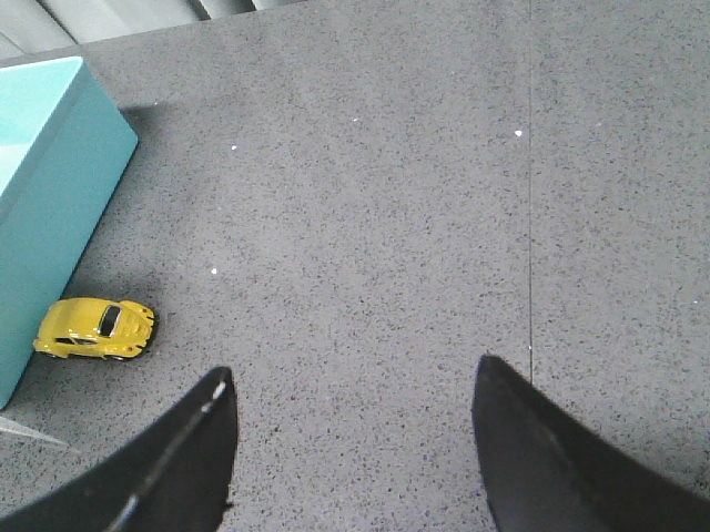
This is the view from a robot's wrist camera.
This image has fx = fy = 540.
> Is the blue box at (68, 143) down or up from the yellow beetle, going by the image?
Up
> Is the width of the yellow beetle under 1 inch? (Y/N)
N
